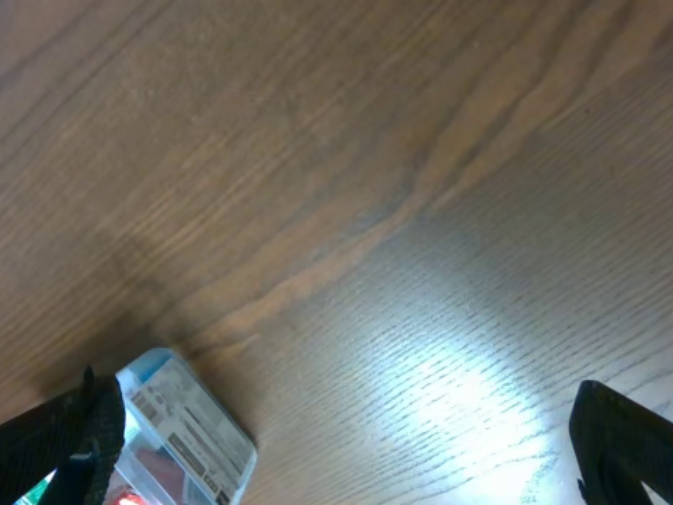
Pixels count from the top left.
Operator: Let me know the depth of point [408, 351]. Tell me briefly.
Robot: Looks like 29.3cm.
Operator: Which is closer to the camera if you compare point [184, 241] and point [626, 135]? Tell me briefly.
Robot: Should be point [626, 135].
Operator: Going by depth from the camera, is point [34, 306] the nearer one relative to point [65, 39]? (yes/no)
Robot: No
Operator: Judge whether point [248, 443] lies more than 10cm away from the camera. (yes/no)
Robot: Yes
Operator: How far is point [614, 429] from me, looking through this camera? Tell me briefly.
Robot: Looks like 8.0cm.
